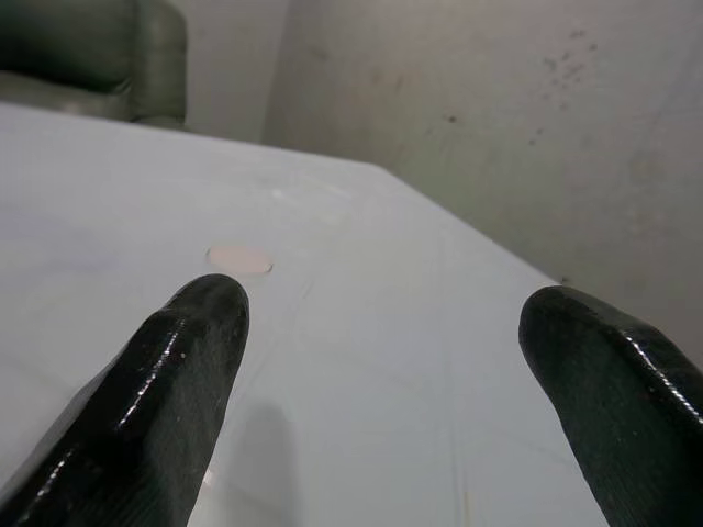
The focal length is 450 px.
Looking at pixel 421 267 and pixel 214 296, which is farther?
pixel 421 267

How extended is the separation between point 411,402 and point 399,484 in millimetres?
58

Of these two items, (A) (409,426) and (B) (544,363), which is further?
(A) (409,426)

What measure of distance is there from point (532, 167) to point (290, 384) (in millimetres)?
764

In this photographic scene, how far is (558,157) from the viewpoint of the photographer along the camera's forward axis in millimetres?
827

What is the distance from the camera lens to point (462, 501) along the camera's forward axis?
0.191 m

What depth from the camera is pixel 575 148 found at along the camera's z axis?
2.671ft

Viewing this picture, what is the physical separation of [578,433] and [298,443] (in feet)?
0.455

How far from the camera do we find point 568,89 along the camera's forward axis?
0.818m

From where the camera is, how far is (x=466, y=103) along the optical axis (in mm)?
947

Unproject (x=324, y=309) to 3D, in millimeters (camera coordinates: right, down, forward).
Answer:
(-19, 35, 310)

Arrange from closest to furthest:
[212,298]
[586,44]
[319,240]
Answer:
[212,298], [319,240], [586,44]

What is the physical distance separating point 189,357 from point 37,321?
196 millimetres

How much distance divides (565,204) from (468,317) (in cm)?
56.3

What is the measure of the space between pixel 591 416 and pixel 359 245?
37.7 centimetres

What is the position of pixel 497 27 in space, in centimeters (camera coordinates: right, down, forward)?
(29.0, -46.0, 89.6)

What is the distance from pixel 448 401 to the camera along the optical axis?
254 millimetres

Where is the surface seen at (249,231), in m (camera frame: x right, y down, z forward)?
(-0.091, -0.024, 0.399)

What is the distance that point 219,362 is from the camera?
0.269ft

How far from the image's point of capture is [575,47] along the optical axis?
31.94 inches

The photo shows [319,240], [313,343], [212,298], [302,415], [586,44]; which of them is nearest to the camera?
[212,298]

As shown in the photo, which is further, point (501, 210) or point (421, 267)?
point (501, 210)

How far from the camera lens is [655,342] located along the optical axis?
0.071 m
